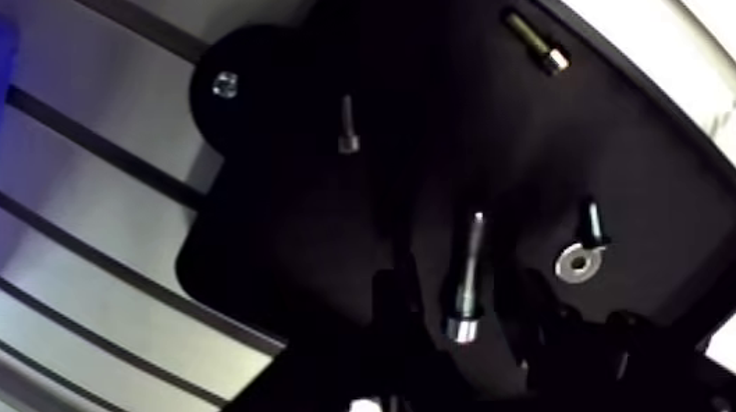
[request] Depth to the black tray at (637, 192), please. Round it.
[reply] 17 centimetres.
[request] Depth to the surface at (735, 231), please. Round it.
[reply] 18 centimetres.
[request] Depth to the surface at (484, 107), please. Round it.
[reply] 16 centimetres.
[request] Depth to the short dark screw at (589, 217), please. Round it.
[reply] 17 centimetres.
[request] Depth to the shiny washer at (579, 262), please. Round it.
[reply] 19 centimetres.
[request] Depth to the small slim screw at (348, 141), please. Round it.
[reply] 16 centimetres.
